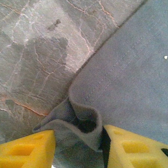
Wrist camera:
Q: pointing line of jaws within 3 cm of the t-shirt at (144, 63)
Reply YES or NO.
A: NO
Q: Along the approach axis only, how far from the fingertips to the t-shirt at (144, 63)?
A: roughly 2.9 cm
